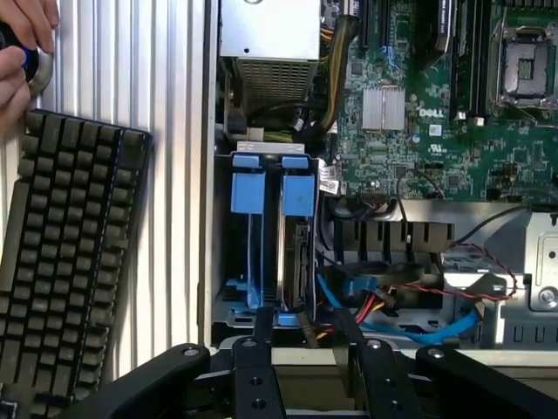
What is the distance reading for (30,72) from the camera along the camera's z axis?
0.353 m

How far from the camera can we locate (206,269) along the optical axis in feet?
0.707

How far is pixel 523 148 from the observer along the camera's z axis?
1.221 feet

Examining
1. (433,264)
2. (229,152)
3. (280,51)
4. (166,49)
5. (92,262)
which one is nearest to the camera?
(280,51)

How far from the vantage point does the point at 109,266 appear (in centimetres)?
35.5

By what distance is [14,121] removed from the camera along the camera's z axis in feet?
1.157

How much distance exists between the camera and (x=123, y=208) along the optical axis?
35.0 centimetres

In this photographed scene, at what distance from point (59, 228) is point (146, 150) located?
0.387ft

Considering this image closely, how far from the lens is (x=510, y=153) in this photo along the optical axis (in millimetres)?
372

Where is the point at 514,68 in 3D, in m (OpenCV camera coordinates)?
(0.254, -0.156, 0.365)

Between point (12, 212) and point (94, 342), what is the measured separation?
6.20 inches

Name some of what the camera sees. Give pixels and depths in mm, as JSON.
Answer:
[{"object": "keyboard", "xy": [71, 263], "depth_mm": 350}, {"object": "disk", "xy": [292, 263], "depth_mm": 236}, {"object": "blue carrier handle", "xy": [297, 195], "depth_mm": 228}]

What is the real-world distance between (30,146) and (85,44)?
0.129 meters

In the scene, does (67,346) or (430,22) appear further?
(67,346)

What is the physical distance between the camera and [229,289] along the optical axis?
275 millimetres

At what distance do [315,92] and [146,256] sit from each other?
0.260 metres

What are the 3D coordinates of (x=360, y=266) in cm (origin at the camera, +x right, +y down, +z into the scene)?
(6.4, 4.2, 26.9)
